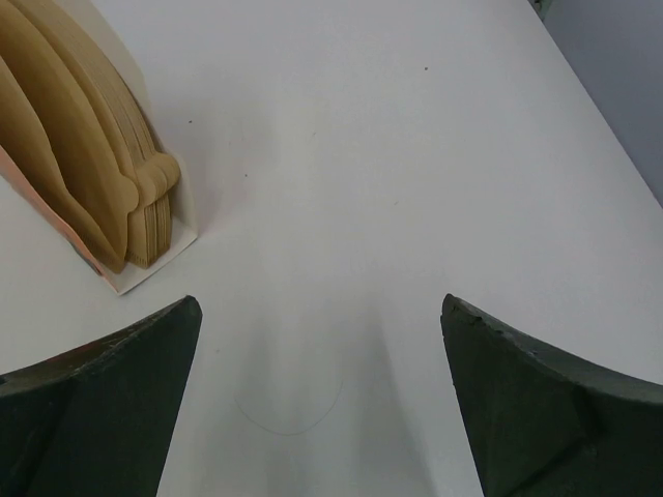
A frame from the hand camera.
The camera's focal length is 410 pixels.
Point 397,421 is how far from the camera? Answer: 193 millimeters
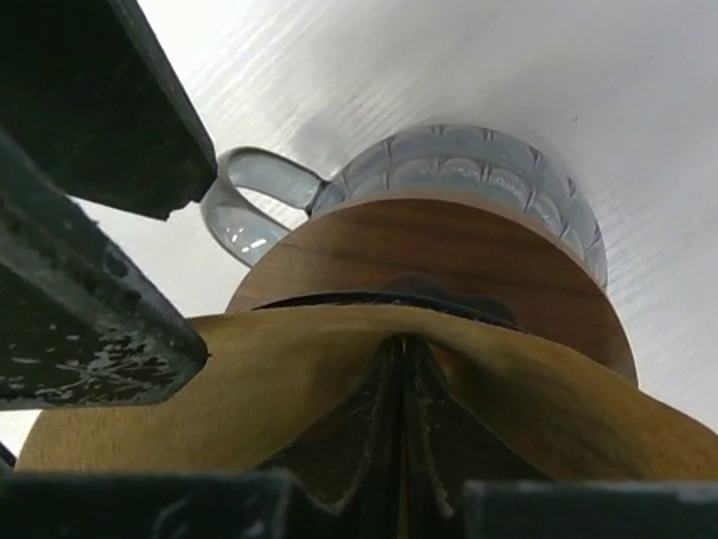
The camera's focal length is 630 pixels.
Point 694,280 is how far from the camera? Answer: 225 millimeters
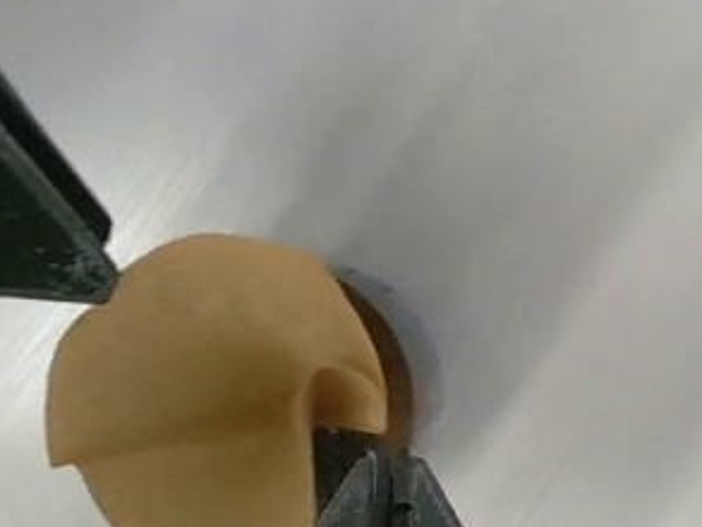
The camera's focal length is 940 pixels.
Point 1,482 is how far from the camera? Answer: 459 millimeters
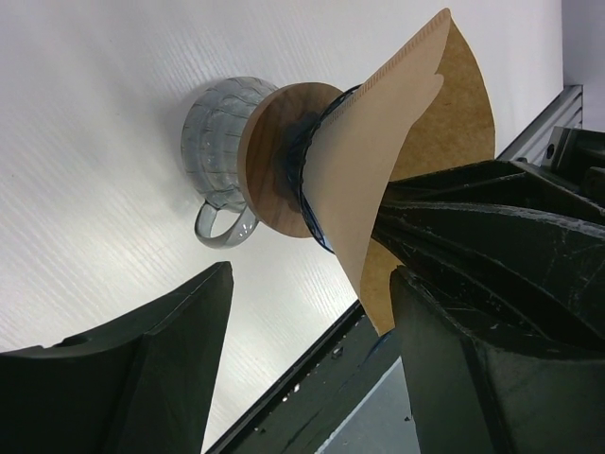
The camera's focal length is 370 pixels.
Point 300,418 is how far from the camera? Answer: 453 millimeters
